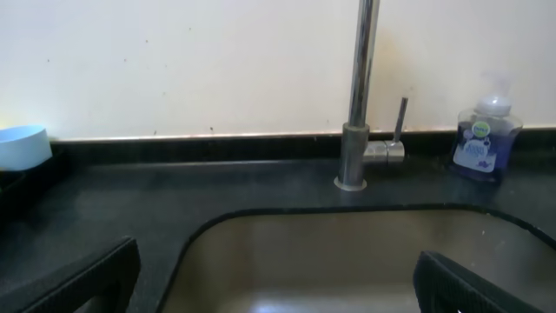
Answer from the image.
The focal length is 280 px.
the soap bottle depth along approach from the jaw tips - 26.9 centimetres
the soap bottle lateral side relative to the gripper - right
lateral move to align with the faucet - right 9.2 centimetres
